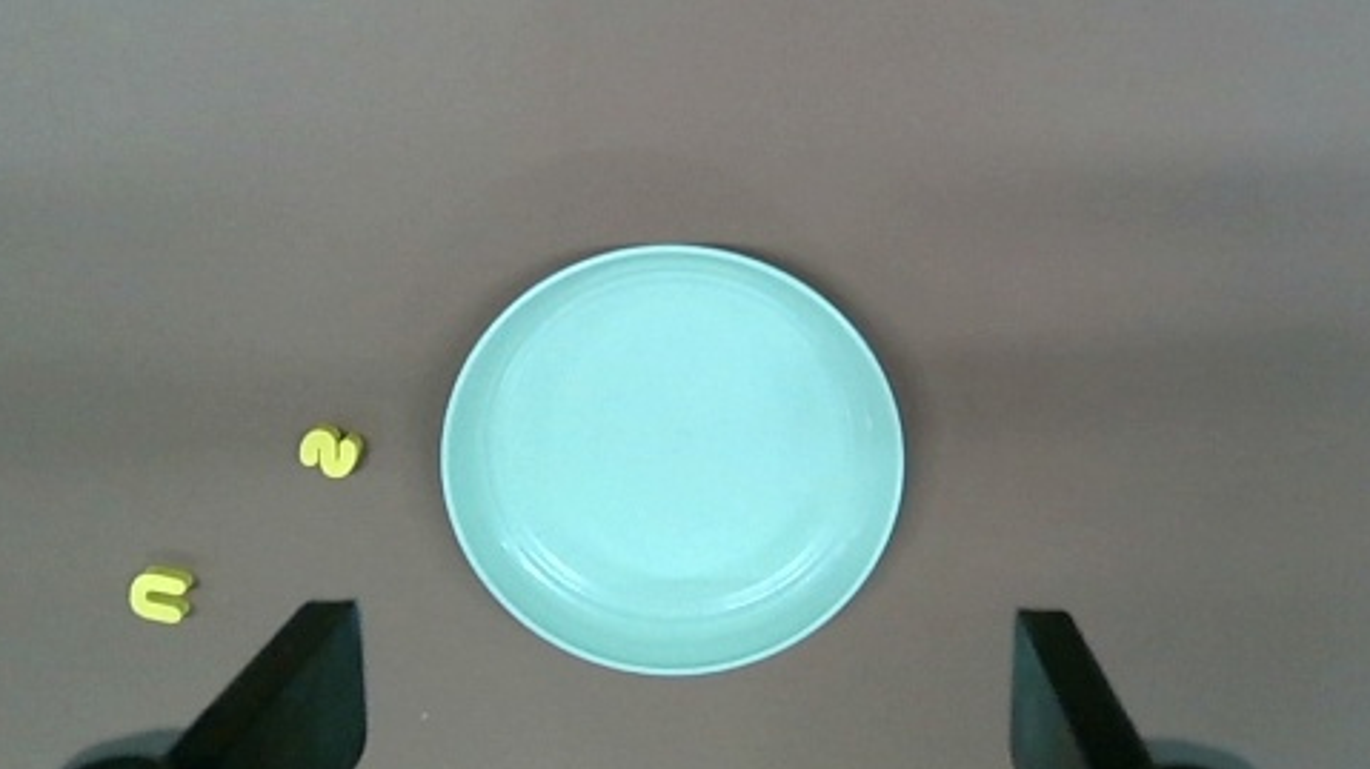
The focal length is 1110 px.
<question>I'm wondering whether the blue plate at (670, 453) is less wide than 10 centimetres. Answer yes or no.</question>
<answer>no</answer>
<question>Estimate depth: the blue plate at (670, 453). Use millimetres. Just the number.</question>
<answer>497</answer>
